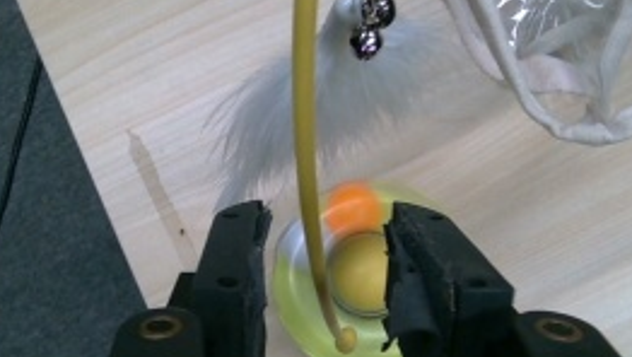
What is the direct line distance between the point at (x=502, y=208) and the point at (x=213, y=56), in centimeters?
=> 18.3
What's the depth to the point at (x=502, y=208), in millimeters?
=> 286
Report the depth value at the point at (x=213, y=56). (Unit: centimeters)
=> 30.8
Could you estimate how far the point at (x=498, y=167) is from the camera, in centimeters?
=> 29.1
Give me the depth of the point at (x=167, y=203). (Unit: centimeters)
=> 29.0
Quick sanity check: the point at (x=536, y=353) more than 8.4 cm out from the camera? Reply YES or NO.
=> NO
